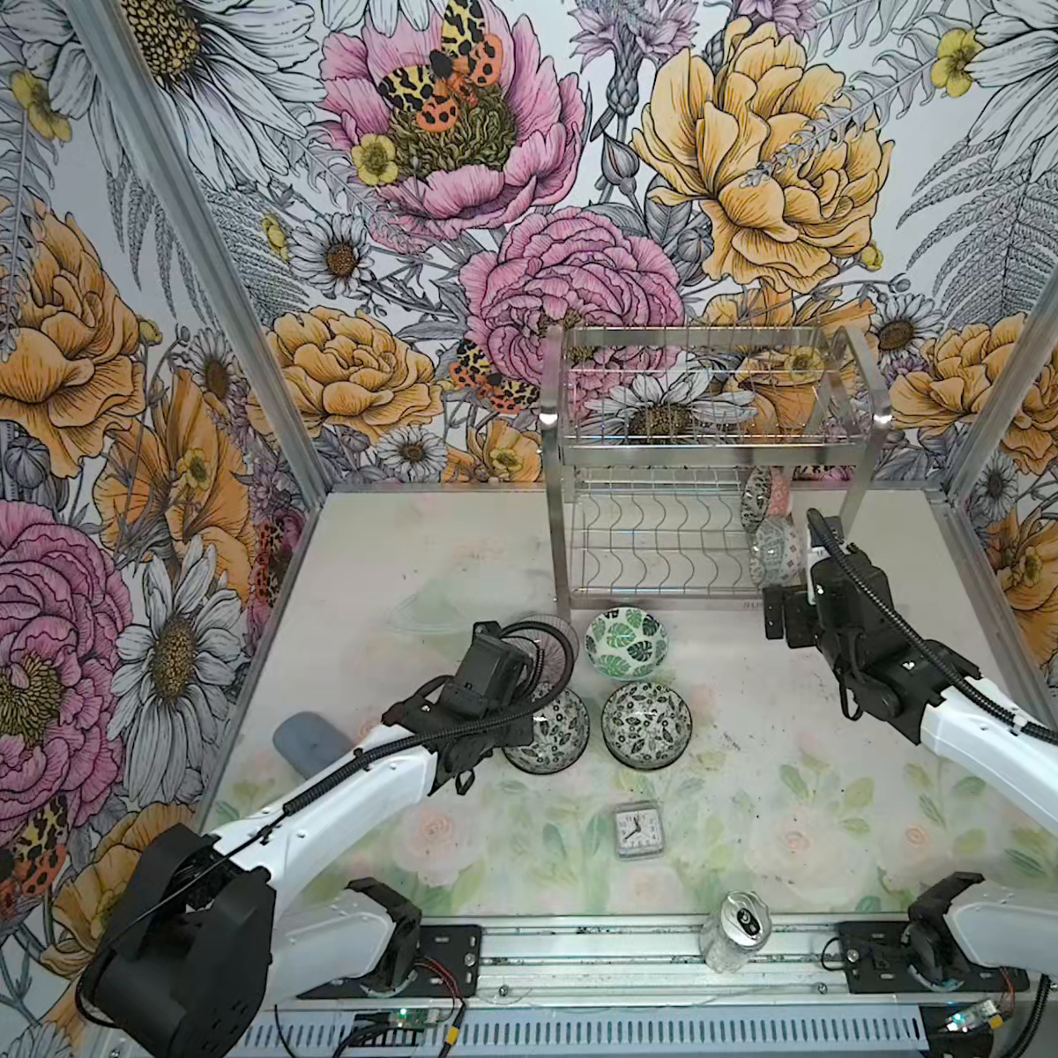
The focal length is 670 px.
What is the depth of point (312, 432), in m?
1.165
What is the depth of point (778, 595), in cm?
76.0
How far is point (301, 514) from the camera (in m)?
1.214
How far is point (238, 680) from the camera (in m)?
1.004
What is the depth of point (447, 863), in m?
0.820
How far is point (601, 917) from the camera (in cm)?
79.9
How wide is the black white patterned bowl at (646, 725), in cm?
12.1
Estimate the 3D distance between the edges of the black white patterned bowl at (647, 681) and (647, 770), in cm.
11.4
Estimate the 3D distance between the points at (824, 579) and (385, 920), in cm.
52.2
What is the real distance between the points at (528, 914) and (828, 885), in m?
0.361
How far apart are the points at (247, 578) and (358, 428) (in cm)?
31.1
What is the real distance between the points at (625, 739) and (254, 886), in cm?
53.0
